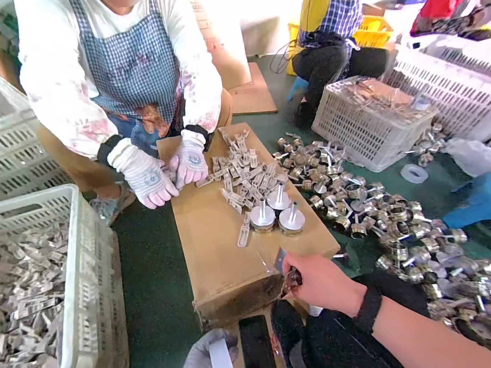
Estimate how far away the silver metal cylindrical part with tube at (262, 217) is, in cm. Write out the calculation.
Opposite edges: (262, 199), (262, 232)
Physical size ≈ 8.3 cm
Size in the image = 232 − 199 = 33 px
Focal length ≈ 210 px
Depth = focal length × physical size / size in the image = 210 × 8.3 / 33 = 52.8 cm
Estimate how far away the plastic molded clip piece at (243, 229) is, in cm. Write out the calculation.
Opposite edges: (248, 212), (241, 247)
Physical size ≈ 9.3 cm
Size in the image = √((248 − 241)² + (247 − 212)²) = 36 px
Depth = focal length × physical size / size in the image = 210 × 9.3 / 36 = 54.3 cm
